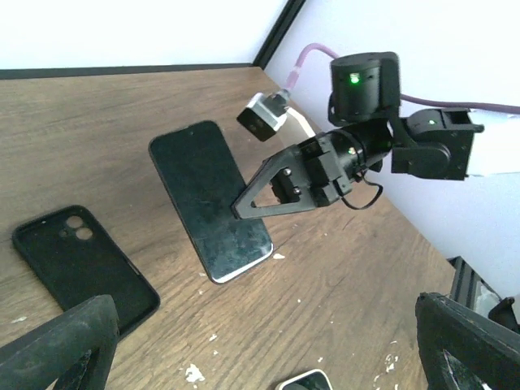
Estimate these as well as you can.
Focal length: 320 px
[request] what depth is the phone located at 193,162 at
Answer in a sentence.
[reply] The phone located at 193,162 has a depth from the camera of 0.291 m.
[request] Is my end effector aligned on the phone located at 193,162 inside 0.029 m? True or false?
[reply] False
